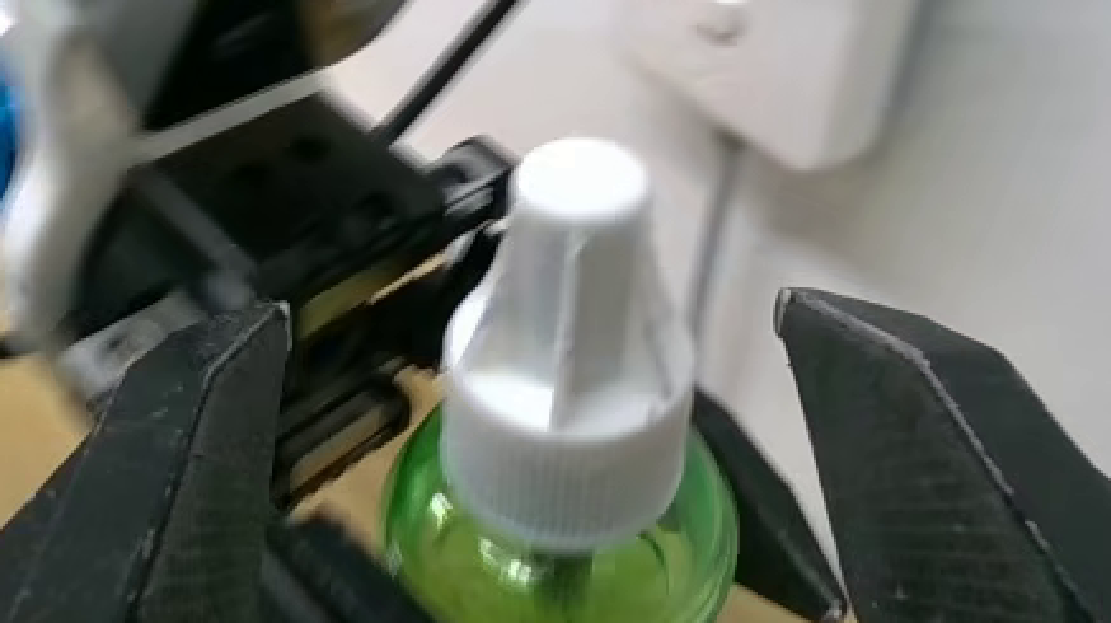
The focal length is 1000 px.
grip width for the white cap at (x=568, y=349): 0.030 m
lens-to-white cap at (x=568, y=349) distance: 0.109 m
